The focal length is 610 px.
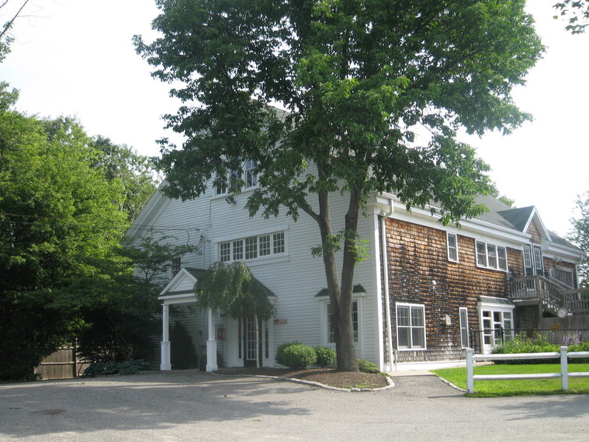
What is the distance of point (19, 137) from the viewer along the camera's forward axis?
2460 cm

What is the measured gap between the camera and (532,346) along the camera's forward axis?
74.1 ft

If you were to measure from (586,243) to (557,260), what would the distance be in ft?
55.8

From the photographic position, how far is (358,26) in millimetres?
16098

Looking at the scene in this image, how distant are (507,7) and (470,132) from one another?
11.2 feet

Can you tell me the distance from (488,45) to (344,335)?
8.98 meters

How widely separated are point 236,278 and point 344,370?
17.0 ft

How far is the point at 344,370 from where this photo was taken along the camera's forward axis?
17755mm

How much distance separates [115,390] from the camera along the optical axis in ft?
52.2

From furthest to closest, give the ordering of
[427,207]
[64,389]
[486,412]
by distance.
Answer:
1. [427,207]
2. [64,389]
3. [486,412]

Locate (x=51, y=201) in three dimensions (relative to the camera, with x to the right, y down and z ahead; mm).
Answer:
(-10003, -798, 25296)

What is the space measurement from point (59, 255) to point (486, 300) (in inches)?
707

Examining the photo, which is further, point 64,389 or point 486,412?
point 64,389

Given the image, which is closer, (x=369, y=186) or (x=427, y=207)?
(x=369, y=186)

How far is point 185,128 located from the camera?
18503mm

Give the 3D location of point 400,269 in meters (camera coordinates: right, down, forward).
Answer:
(3.74, 1.72, 21.61)

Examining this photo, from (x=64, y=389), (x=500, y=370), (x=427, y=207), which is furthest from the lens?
(x=427, y=207)

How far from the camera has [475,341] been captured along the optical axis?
24.7 meters

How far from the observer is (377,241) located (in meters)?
20.8

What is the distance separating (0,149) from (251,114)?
11444 millimetres

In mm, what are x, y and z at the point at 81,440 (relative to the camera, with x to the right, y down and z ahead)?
(-3228, 3310, 9280)

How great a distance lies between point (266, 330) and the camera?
23.2 metres

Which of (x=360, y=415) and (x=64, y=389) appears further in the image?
(x=64, y=389)
